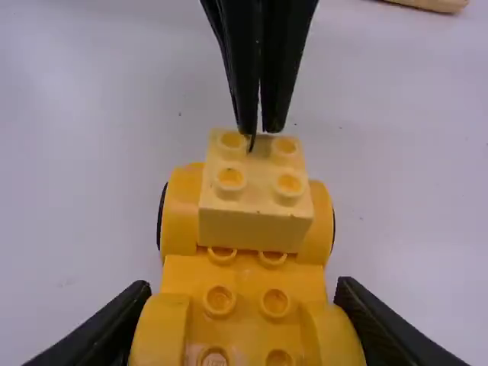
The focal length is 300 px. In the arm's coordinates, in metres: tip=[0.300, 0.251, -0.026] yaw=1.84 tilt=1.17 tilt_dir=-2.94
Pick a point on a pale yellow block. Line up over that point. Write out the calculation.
Pale yellow block: at (255, 221)
Going straight down, the gripper lands at: (247, 296)
Gap right in the picture ≈ -0.002 m
Gap up in the picture ≈ 0.013 m
Picture right, in the arm's axes = (cos(yaw), sin(yaw)) = (cos(1.84), sin(1.84)) = (-0.266, 0.964)
Picture up, in the arm's axes = (-sin(yaw), cos(yaw)) = (-0.964, -0.266)
Move = gap right × picture right + gap up × picture up = -0.002 × (-0.266, 0.964) + 0.013 × (-0.964, -0.266) = (-0.012, -0.005) m
Target = tip + move = (0.300, 0.251) + (-0.012, -0.005) = (0.288, 0.246) m
Length of the move = √((-0.012)² + (-0.005)²) = 0.013 m
Lined up before the move (within 0.02 m)? 0.013 < 0.02, so yes
